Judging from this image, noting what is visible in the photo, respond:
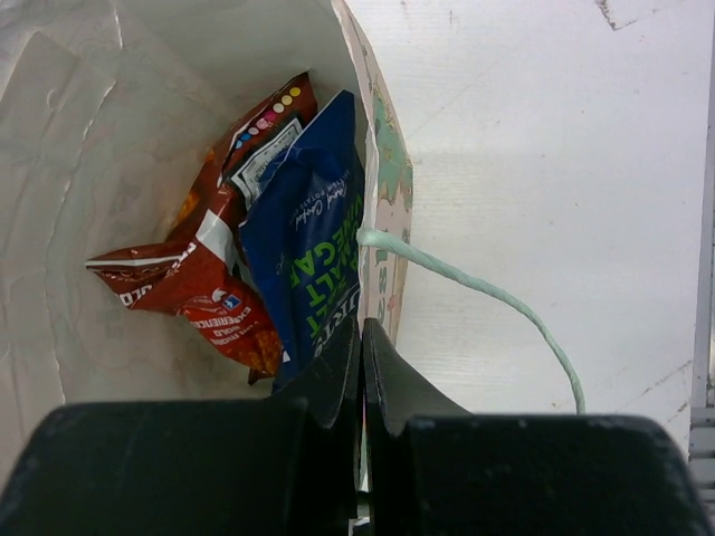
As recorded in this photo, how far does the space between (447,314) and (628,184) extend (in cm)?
19.2

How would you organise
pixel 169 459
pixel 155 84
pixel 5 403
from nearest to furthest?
1. pixel 169 459
2. pixel 5 403
3. pixel 155 84

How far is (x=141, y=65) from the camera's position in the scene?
19.6 cm

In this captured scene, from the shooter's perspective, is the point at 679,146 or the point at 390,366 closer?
the point at 390,366

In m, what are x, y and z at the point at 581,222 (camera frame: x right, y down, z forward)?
(0.186, -0.045, 0.378)

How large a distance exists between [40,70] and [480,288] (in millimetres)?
324

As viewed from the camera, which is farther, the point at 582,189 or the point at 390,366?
the point at 582,189

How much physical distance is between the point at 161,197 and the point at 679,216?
1.341 ft

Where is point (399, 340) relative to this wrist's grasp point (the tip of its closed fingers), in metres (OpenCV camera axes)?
(0.030, 0.039, 0.237)

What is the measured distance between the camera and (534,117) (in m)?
0.373

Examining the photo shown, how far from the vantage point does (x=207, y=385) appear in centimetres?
28.9

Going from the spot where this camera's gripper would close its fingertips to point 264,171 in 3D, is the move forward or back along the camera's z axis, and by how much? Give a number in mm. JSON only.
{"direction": "forward", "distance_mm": 81}

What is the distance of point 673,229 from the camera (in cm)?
37.7

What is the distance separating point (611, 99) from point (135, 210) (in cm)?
37.8

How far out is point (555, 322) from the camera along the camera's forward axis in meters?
0.383

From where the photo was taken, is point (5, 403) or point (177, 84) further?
point (177, 84)

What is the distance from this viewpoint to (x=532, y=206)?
0.377 m

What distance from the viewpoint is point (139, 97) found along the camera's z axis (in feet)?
0.676

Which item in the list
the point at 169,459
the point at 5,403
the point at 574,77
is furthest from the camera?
the point at 574,77

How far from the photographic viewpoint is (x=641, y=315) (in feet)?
1.253

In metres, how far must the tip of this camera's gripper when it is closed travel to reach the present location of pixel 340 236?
0.098

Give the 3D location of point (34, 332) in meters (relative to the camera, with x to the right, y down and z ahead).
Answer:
(-0.138, 0.024, 0.180)

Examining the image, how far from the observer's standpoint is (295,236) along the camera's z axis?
0.230 m

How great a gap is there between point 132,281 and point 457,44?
317mm

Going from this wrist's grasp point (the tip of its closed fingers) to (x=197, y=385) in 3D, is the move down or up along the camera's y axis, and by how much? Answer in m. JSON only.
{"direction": "down", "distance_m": 0.053}

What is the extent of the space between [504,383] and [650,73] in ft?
0.966

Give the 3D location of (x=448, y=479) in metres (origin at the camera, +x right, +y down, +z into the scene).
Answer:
(0.006, 0.014, 0.030)
